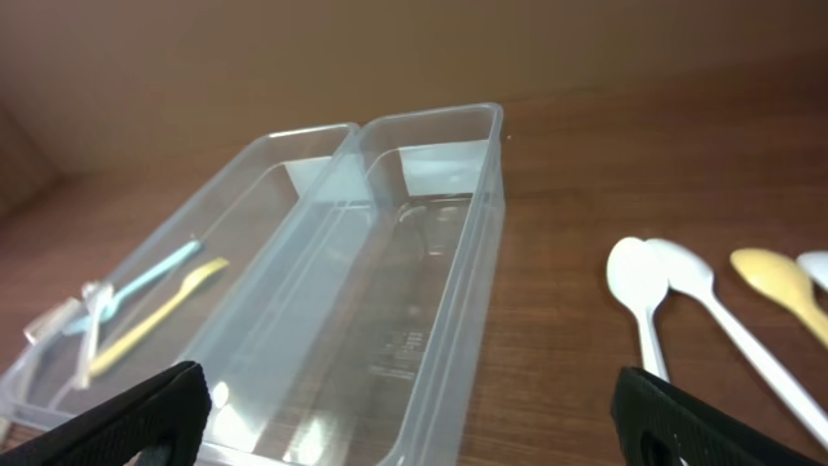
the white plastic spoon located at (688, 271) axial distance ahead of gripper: 180 millimeters
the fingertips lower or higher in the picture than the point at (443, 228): Lower
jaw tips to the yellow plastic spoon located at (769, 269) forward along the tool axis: 165 millimeters
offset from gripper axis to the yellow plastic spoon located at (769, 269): Right: 232 millimeters, then down: 63 millimeters
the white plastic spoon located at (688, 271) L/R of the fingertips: Right
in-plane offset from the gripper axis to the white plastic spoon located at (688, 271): Right: 191 millimeters, then down: 73 millimeters
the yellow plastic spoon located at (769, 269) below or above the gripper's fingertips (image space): Above
